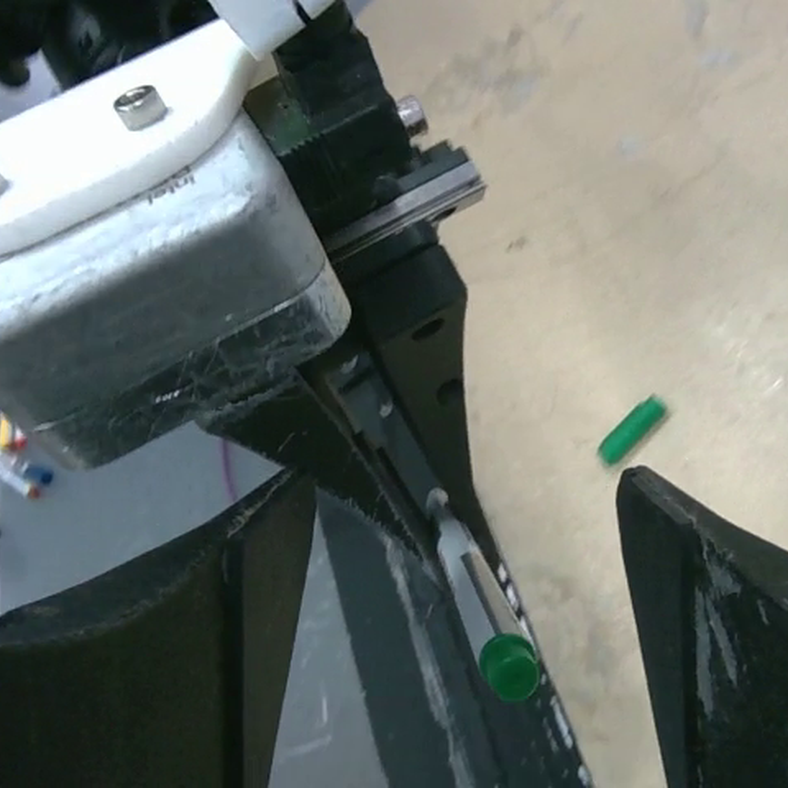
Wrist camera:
Is the green marker cap near <506, 660> less than 1.5 cm from where the fingers end? Reply YES or NO. NO
